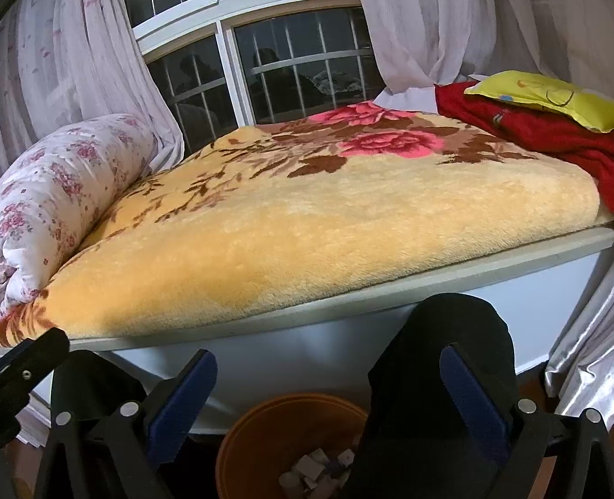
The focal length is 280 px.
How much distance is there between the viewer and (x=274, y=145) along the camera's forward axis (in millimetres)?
642

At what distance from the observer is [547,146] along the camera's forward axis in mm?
322

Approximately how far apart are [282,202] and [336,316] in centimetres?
12.5

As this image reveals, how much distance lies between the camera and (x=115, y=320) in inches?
9.38

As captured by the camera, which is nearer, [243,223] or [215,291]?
[215,291]

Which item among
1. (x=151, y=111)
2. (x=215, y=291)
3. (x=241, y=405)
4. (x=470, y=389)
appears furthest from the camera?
(x=151, y=111)

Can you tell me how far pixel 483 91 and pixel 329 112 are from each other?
1.483ft

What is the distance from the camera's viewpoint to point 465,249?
208 mm

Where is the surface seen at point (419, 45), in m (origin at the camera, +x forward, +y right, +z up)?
(0.561, 0.292, 0.575)

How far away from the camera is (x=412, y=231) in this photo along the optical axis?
212 millimetres

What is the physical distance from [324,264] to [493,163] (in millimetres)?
243

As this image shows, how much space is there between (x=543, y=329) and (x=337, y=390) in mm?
382

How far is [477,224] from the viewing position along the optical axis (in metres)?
0.203

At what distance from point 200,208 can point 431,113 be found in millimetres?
607

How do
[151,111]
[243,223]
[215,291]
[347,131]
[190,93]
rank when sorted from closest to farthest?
[215,291] → [243,223] → [347,131] → [151,111] → [190,93]

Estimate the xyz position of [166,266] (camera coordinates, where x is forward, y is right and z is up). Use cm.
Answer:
(24.4, -13.7, -1.4)

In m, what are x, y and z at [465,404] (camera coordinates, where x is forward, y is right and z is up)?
(0.073, 0.055, -0.054)

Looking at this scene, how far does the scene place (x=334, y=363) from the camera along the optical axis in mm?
321

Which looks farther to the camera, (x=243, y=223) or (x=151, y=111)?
(x=151, y=111)

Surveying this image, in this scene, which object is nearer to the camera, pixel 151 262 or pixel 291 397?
pixel 151 262

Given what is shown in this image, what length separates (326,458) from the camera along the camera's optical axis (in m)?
0.428

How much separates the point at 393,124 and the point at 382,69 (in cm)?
20.2

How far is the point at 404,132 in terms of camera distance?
0.526 m
